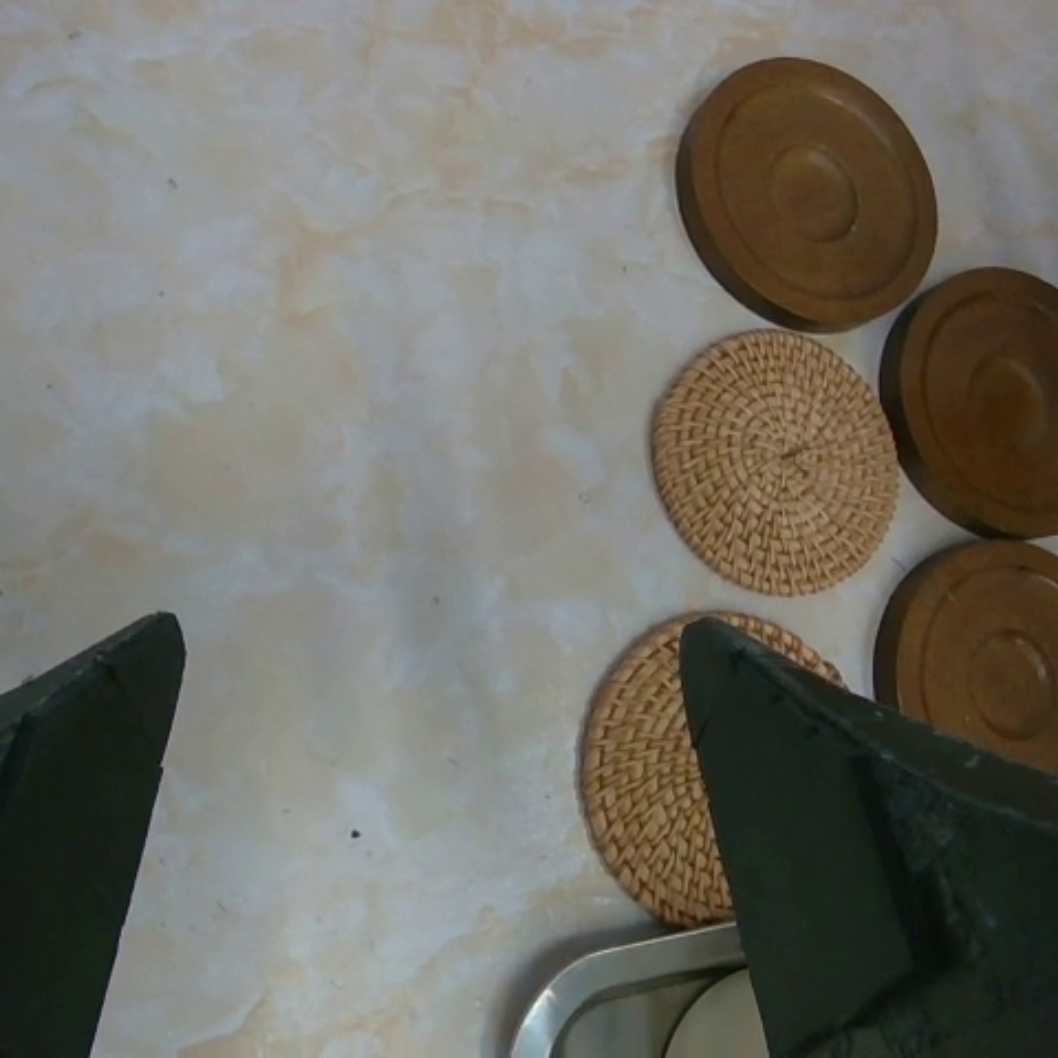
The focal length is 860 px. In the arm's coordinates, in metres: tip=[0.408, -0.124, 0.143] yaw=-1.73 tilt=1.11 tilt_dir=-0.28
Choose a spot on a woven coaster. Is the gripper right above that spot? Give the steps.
Woven coaster: pixel (770, 439)
Where the gripper would land: (350, 679)
Offset right in the picture ≈ 0.150 m
Offset up in the picture ≈ 0.086 m
Picture right, in the arm's axes = (cos(yaw), sin(yaw)) = (cos(-1.73), sin(-1.73)) = (-0.159, -0.987)
Picture up, in the arm's axes = (-sin(yaw), cos(yaw)) = (0.987, -0.159)
Move = offset right · picture right + offset up · picture up = 0.150 · (-0.159, -0.987) + 0.086 · (0.987, -0.159) = (0.061, -0.162) m
Target = tip + move = (0.408, -0.124) + (0.061, -0.162) = (0.469, -0.286) m
Distance to move = √(0.061² + (-0.162)²) = 0.173 m
Lined up (within 0.02 m)? 0.173 ≥ 0.02, so no
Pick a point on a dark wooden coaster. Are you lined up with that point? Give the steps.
Dark wooden coaster: pixel (999, 640)
Where the gripper would land: (350, 679)
Offset right in the picture ≈ 0.242 m
Offset up in the picture ≈ 0.015 m
Picture right, in the arm's axes = (cos(yaw), sin(yaw)) = (cos(-1.73), sin(-1.73)) = (-0.159, -0.987)
Picture up, in the arm's axes = (-sin(yaw), cos(yaw)) = (0.987, -0.159)
Move = offset right · picture right + offset up · picture up = 0.242 · (-0.159, -0.987) + 0.015 · (0.987, -0.159) = (-0.024, -0.241) m
Target = tip + move = (0.408, -0.124) + (-0.024, -0.241) = (0.384, -0.365) m
Distance to move = √((-0.024)² + (-0.241)²) = 0.242 m
Lined up (within 0.02 m)? 0.242 ≥ 0.02, so no
